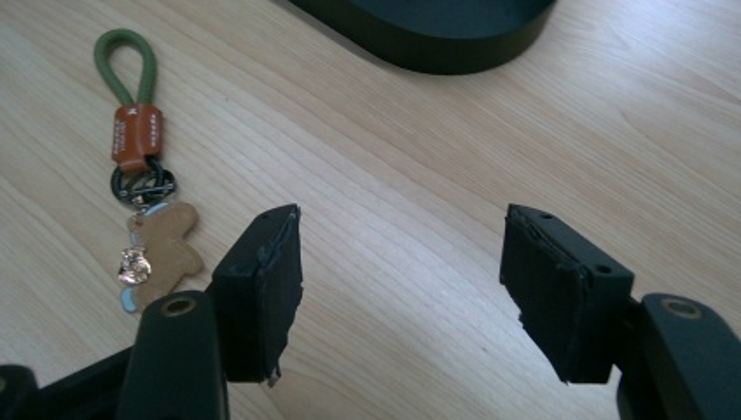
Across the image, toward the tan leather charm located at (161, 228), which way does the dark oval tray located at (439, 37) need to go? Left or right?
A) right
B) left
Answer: B) left
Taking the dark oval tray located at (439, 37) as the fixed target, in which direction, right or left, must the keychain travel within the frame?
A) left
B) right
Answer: B) right
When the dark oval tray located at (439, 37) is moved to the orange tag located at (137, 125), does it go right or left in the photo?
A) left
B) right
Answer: A) left
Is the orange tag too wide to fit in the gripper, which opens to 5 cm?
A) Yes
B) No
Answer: B) No
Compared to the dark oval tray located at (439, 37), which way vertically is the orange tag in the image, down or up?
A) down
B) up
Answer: A) down
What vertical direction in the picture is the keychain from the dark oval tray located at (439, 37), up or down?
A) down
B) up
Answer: A) down
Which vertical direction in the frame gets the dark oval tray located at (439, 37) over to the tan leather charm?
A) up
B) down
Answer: B) down
